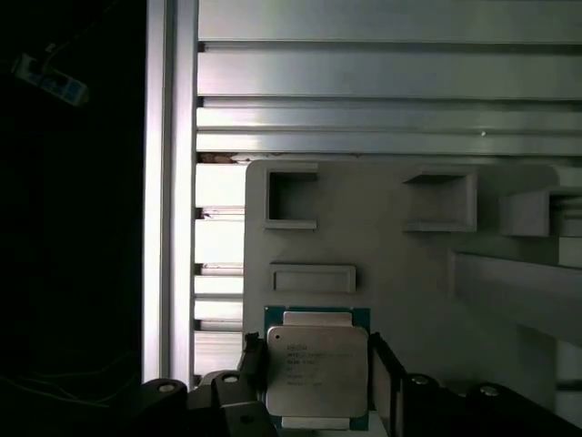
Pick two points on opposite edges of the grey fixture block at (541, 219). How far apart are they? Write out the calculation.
True span ≈ 2.7 cm
Endpoints: (541, 190), (541, 236)
Apparent span = 236 - 190 = 46 px
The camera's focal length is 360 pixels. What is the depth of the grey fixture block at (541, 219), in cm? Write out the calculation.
Distance from the camera = focal length * true span / apparent span = 360 * 2.7 / 46 = 21.1 cm
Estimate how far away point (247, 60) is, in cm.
25.6
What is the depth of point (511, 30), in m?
0.25
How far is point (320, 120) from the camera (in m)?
0.26
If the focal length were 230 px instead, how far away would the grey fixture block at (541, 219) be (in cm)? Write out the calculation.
Distance from the camera = focal length * true span / apparent span = 230 * 2.7 / 46 = 13.5 cm
